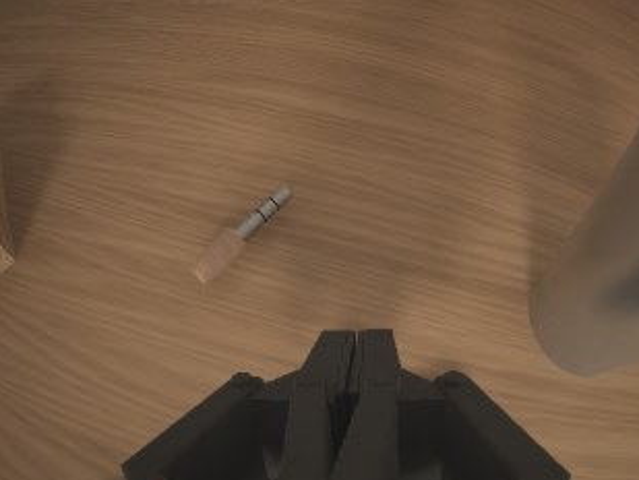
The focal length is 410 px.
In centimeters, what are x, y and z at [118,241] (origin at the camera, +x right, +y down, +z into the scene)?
(-8.5, -0.1, 16.0)

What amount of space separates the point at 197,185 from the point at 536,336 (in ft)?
0.51

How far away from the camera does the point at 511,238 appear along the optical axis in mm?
166

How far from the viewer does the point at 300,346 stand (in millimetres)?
139

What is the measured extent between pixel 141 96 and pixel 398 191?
152mm

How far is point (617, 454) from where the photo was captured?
0.373 ft

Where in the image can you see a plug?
(236, 238)

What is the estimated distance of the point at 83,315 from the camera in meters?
0.14

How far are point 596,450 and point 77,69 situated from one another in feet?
1.15

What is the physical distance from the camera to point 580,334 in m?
0.11

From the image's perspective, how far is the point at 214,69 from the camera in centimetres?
22.3

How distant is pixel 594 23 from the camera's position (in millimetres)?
324

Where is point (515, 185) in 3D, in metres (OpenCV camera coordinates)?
(0.095, -0.028, 0.184)

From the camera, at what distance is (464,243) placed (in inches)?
6.46
